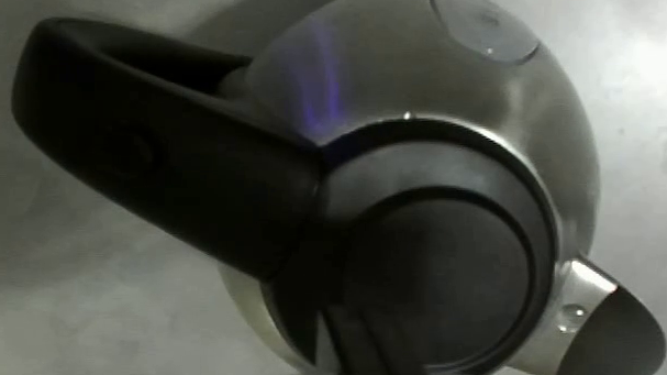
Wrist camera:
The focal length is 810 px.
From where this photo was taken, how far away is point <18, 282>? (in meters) 0.485 meters
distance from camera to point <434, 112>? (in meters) 0.233 meters
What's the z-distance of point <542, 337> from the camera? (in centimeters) 25.7 centimeters
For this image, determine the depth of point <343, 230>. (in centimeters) 22.6 centimeters
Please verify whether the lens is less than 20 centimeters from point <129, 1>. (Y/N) N
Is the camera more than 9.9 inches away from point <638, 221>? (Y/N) Y
